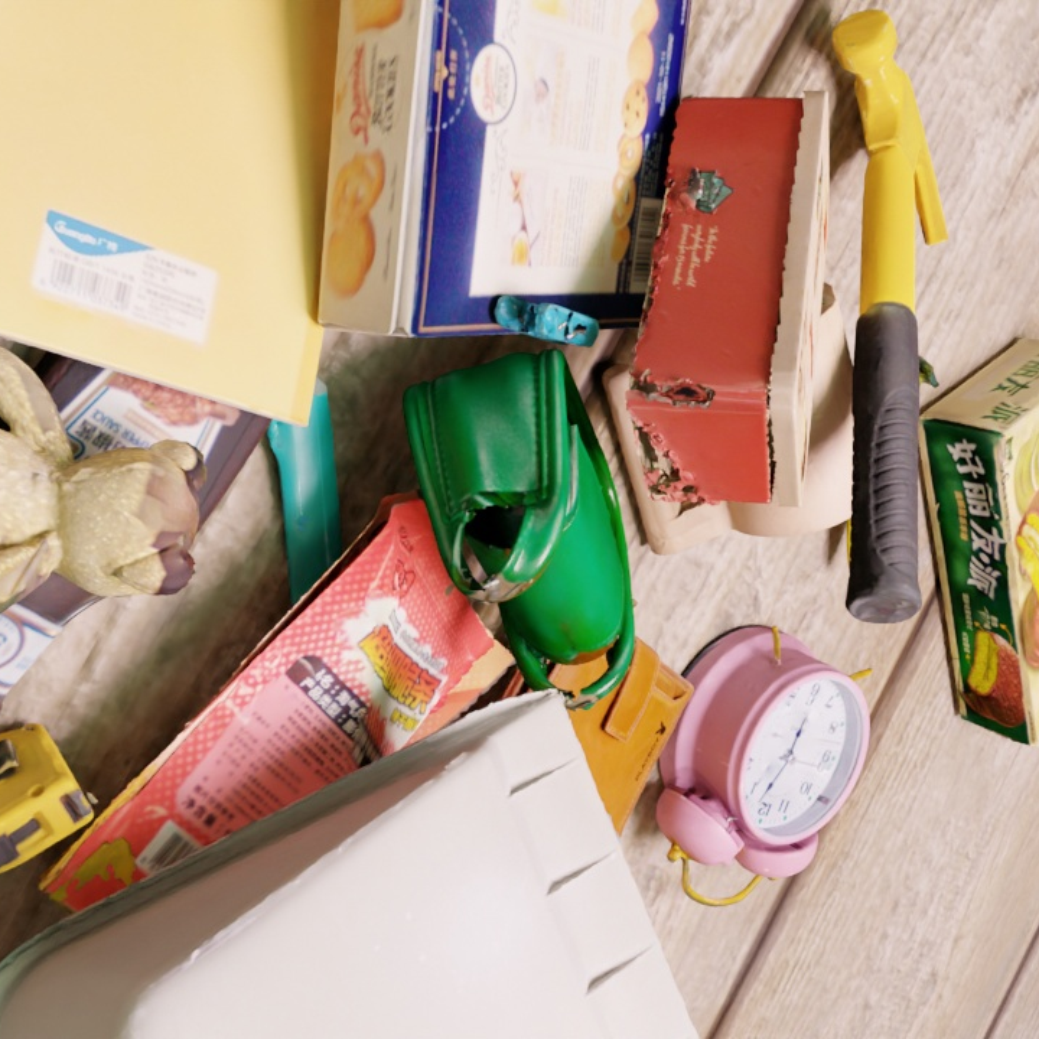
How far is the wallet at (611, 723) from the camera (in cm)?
65.7
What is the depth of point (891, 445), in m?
0.748
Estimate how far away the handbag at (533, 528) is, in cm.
54.0
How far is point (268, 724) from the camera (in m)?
0.506
